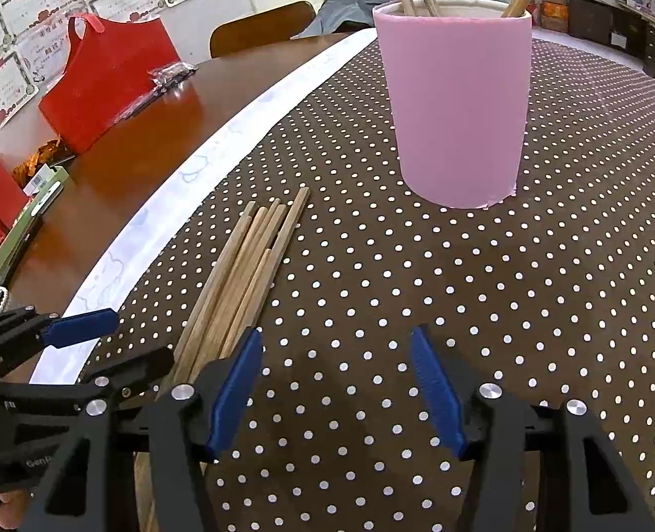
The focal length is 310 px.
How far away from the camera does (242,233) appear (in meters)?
0.198

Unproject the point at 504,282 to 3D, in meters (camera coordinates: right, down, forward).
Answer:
(0.087, 0.009, 0.137)

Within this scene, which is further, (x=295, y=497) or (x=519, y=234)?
(x=519, y=234)

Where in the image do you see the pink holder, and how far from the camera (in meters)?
[458,108], 0.122 meters

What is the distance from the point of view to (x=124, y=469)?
0.054m

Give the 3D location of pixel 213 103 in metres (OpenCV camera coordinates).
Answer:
(-0.171, -0.238, 0.394)

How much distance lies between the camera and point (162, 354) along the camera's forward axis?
0.138 meters

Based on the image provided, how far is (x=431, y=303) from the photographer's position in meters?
0.144

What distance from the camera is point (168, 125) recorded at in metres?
0.400

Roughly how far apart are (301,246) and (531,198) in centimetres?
14.6

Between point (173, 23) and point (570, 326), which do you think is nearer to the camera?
point (570, 326)

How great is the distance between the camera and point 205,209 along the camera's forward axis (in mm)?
231

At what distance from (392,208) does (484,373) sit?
0.357 ft

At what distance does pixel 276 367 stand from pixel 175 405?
0.078 metres

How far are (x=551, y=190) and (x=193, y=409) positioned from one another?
21.6 cm

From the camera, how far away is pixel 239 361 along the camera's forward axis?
0.305 ft

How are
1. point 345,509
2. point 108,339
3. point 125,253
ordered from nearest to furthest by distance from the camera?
point 345,509
point 108,339
point 125,253

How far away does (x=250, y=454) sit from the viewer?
0.400 ft
